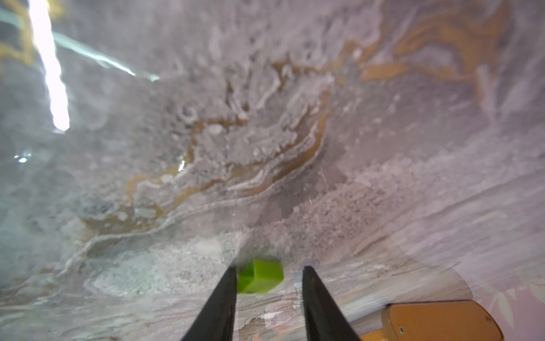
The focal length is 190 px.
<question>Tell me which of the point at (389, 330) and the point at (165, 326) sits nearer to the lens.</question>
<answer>point at (165, 326)</answer>
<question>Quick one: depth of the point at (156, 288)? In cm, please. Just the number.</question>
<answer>9.7</answer>
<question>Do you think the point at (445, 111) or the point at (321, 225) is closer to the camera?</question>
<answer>point at (445, 111)</answer>
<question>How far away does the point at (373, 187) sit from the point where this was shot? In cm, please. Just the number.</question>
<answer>6.6</answer>
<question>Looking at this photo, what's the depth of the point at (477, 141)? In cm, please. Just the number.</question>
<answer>5.8</answer>
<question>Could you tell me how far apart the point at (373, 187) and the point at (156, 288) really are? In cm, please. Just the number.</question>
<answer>11.0</answer>
